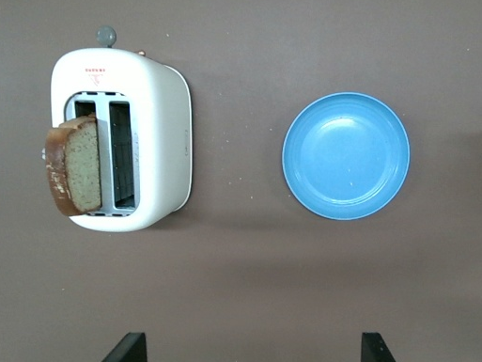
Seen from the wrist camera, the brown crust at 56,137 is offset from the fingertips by 218 mm to the left.
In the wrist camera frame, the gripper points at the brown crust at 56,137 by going up.
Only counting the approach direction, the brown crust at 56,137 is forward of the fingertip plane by 218 mm.
